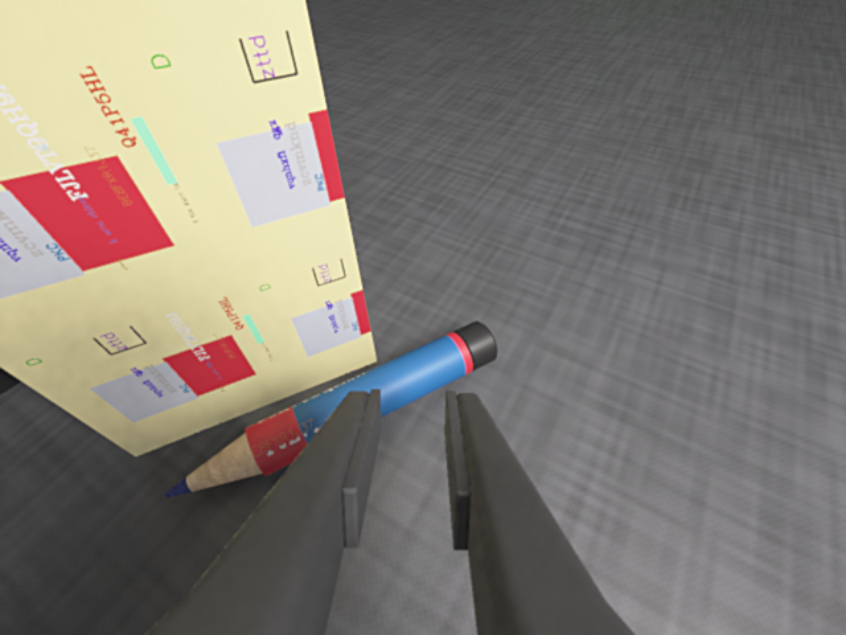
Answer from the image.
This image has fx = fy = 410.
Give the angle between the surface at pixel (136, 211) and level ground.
90°
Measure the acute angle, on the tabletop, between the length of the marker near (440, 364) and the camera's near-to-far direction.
63°
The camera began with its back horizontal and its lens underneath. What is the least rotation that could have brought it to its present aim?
40°
